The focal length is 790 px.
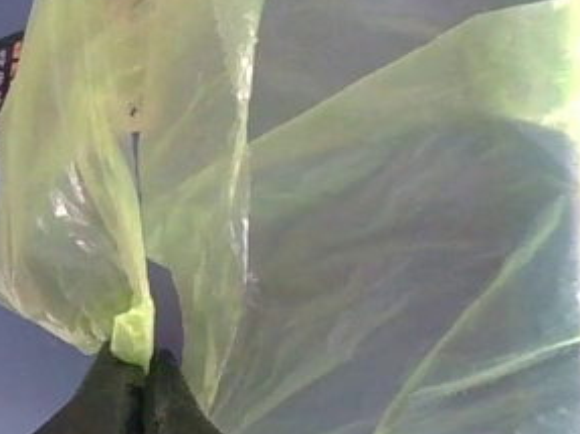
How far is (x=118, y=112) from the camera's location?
0.422 ft

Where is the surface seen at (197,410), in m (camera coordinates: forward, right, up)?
(0.104, -0.012, -0.026)

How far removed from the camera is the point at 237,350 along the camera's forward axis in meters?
0.131

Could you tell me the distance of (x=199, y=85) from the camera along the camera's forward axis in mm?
126

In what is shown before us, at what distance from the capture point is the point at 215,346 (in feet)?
0.427

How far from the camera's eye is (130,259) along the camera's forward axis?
12.5 centimetres

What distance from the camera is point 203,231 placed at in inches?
5.01

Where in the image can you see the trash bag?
(393, 263)

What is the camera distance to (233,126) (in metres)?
0.125

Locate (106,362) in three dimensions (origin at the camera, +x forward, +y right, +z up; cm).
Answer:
(12.3, -2.9, -2.3)

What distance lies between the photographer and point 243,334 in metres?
0.131
